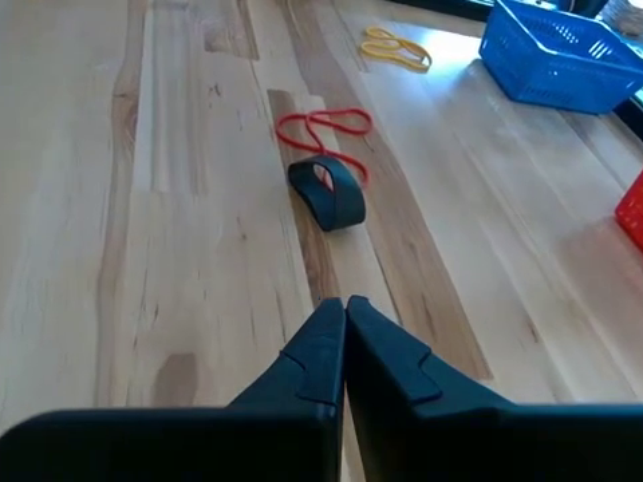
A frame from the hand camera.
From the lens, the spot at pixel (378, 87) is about 37.5 centimetres away.
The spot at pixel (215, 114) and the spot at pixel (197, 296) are 14.1 centimetres apart.
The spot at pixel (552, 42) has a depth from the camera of 50.5 centimetres.
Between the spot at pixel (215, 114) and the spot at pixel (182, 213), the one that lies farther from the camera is the spot at pixel (215, 114).
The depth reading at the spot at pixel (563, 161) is 38.7 centimetres.
